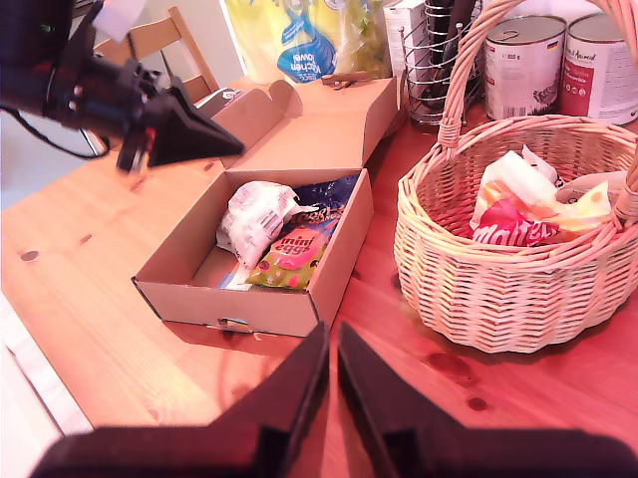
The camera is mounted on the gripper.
Could you tell me how far apart the wooden table @ (99, 339) and the whitish bag @ (257, 214) really are?
A) 11.1 centimeters B) 5.7 centimeters C) 21.7 centimeters
C) 21.7 centimeters
How far into the scene is the woven basket @ (499, 290), counting from the camera?
A) 30.9 centimeters B) 14.5 centimeters
A) 30.9 centimeters
Does the gap between the lens and the cardboard box @ (329, 274) exceed 70 centimeters?
A) Yes B) No
B) No
